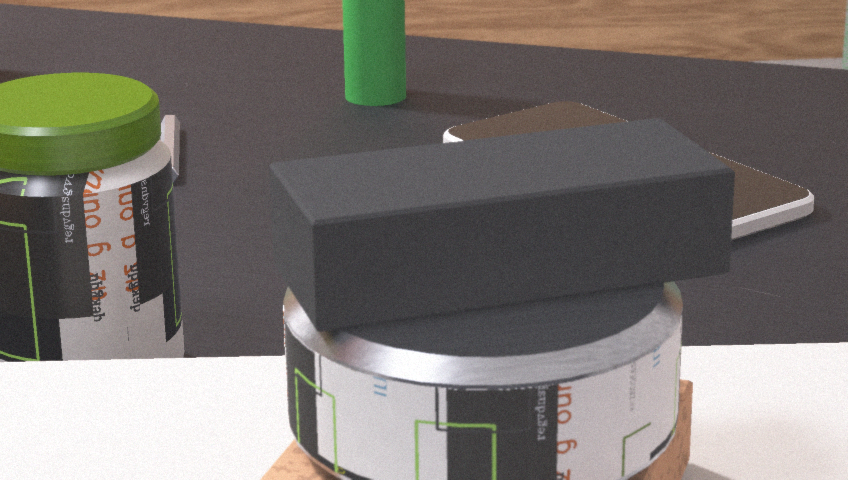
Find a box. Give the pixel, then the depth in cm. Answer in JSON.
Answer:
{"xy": [498, 221], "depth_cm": 37.2}

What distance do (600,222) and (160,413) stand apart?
13.9cm

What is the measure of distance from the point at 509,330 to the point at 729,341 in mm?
267

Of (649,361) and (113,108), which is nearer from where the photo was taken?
(649,361)

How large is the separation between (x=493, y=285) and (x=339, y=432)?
0.043m

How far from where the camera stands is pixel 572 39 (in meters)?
3.313

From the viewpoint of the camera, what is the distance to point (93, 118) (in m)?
0.550

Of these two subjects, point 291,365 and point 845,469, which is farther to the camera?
point 845,469

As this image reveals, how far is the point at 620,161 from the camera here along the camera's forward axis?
0.390 metres

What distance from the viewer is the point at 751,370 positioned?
1.574 ft

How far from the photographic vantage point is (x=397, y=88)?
2.844 ft

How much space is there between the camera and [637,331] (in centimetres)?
37.1

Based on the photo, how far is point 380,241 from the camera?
366 millimetres

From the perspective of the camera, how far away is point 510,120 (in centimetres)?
81.7

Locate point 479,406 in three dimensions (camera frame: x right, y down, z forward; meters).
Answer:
(0.011, 0.032, 0.358)

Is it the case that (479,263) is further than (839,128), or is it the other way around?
(839,128)

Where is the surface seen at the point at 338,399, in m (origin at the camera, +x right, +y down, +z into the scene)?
(-0.017, 0.032, 0.371)

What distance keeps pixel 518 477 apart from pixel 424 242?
5.0 centimetres
